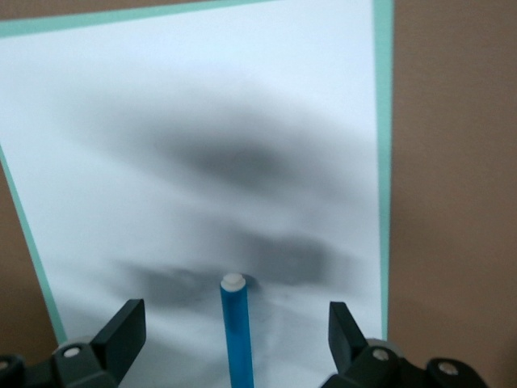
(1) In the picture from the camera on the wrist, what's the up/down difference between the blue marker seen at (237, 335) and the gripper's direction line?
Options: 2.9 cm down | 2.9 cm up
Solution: 2.9 cm down
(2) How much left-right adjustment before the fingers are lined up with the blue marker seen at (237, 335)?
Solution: 0.3 cm to the left
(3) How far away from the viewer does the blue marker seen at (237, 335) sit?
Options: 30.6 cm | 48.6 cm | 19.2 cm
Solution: 19.2 cm
